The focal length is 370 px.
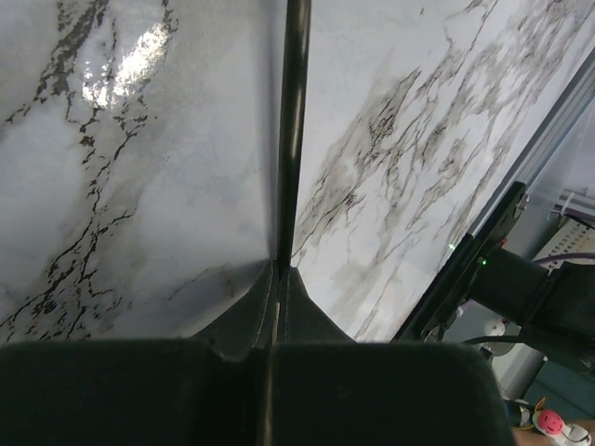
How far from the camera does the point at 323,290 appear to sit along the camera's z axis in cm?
19.2

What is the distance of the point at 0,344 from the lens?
0.089 meters

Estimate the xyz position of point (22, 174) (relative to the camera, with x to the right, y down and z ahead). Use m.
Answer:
(-0.059, -0.011, 0.077)

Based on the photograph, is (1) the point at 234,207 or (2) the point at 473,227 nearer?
(1) the point at 234,207

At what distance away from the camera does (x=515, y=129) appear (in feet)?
0.999

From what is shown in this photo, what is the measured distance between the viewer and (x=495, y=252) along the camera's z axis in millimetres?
367

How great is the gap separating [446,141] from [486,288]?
0.658ft

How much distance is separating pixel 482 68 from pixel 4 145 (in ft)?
0.745

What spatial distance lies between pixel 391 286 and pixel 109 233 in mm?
204

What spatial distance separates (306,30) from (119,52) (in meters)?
0.054

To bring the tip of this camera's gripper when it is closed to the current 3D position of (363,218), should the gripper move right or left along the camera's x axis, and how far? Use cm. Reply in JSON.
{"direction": "right", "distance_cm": 3.9}

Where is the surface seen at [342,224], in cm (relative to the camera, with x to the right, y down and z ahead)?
(2.1, -0.1, 17.7)

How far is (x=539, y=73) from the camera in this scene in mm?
284

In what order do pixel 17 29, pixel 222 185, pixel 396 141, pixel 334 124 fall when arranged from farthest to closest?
pixel 396 141 → pixel 334 124 → pixel 222 185 → pixel 17 29

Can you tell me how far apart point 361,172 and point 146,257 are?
102 mm

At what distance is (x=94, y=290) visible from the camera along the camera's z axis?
100 millimetres

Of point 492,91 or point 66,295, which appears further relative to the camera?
point 492,91

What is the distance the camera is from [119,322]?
0.111 meters

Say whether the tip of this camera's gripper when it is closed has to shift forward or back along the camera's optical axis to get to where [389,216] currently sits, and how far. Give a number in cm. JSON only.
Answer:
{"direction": "forward", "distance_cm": 5.9}

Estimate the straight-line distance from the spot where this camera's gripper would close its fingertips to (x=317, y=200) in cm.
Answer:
3.4

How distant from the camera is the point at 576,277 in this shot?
0.318 m

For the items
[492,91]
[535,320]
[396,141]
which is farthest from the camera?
[535,320]

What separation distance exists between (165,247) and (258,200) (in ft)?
0.119

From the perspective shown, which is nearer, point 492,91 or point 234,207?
point 234,207

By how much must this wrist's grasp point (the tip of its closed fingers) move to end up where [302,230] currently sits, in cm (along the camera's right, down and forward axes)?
(0.7, -1.7, 0.7)

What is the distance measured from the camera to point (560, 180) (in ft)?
1.794

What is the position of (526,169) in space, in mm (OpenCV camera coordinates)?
(244, -62, 389)
